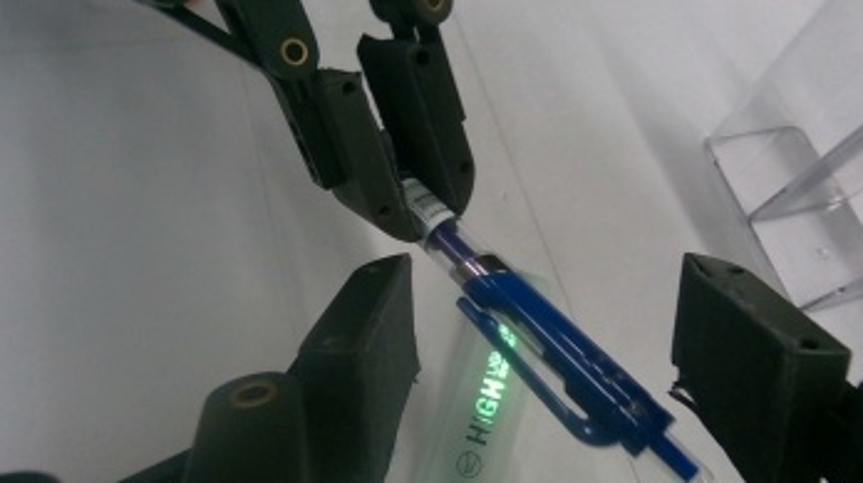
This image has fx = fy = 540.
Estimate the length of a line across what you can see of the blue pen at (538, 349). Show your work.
True size ≈ 1.5 cm
Endpoints: (518, 372), (567, 320)
Apparent size = √((567 - 518)² + (372 - 320)²) = 71 px
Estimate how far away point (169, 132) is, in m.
0.190
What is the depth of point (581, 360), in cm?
10.6
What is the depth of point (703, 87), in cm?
25.3
